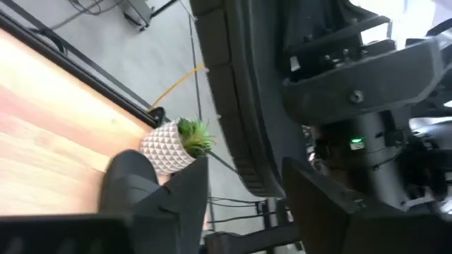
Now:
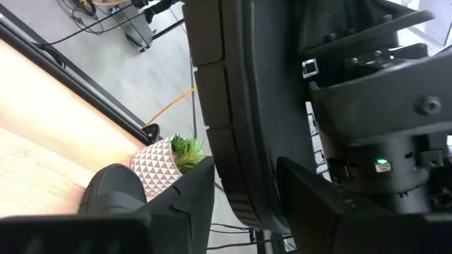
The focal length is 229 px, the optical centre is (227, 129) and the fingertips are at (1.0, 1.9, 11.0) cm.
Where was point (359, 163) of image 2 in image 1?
[339, 142]
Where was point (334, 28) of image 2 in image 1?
[315, 27]
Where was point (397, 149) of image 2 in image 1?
[369, 130]
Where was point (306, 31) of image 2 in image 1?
[290, 32]
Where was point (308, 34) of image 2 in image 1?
[291, 35]
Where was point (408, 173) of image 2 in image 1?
[379, 149]
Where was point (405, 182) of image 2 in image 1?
[376, 157]
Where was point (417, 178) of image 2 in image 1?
[388, 153]
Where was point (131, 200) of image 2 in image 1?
[144, 181]
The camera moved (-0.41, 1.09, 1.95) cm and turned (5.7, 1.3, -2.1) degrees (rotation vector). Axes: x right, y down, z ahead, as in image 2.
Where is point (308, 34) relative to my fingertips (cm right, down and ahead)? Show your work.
In image 1: (291, 35)
Lens distortion: small
Without the rotation = (291, 35) rotated by (-5.7, -1.3, 2.1) degrees = (286, 63)
Shift in y = 63 - 34 = 29 px
Pixels from centre = 63 - 129 = -66 px
Depth = (focal length × move down - pixels from centre × move ahead) / shift = (229 × 1.09 - (-66) × 1.95) / 29 = (249.61 - (-128.7)) / 29 = 378.31 / 29 = 13.0 cm
Right of the camera = (x - centre x) × depth / focal length = (308 - 227) × 13.0 / 229 = 4.6 cm
Down from the camera = (y - centre y) × depth / focal length = (34 - 129) × 13.0 / 229 = -5.4 cm
From the fingertips = (right, down, depth) - fingertips = (4.6, -5.4, 13.0) - (1.0, 1.9, 11.0) = (3.6, -7.3, 2.0) cm
If I closed now, would that point be between the fingertips? no
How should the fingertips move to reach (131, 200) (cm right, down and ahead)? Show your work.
In image 1: (144, 181)
Lens distortion: small
Without the rotation = (144, 181) rotated by (-5.7, -1.3, 2.1) degrees = (133, 203)
Shift in y = 203 - 200 = 3 px, too small to triangulate
Depth ≈ 27.2 cm
Right of the camera ≈ -11.6 cm
Down from the camera ≈ 8.5 cm
From the fingertips = (right, down, depth) - fingertips = (-11.6, 8.5, 27.2) - (1.0, 1.9, 11.0) = (-12.6, 6.6, 16.2) cm
If I closed now, would that point be between the fingertips? no
